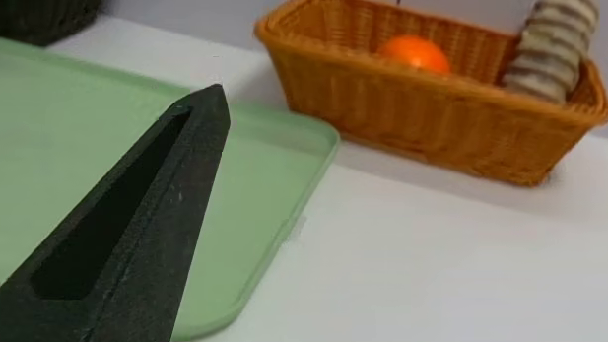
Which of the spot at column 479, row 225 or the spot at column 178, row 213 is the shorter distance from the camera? spot at column 178, row 213
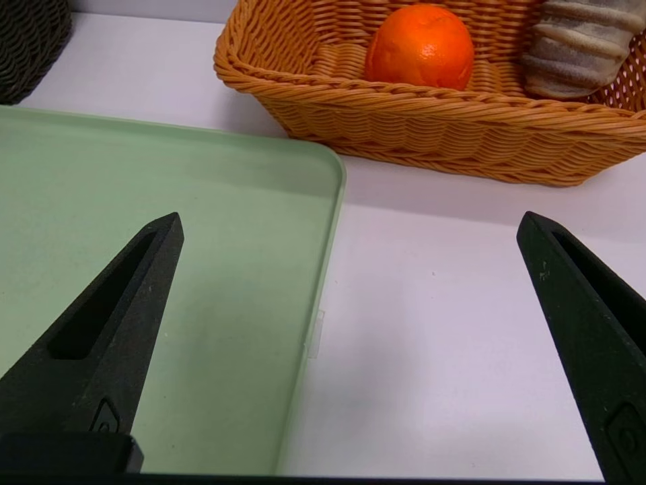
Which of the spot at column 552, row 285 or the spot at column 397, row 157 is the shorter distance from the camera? spot at column 552, row 285
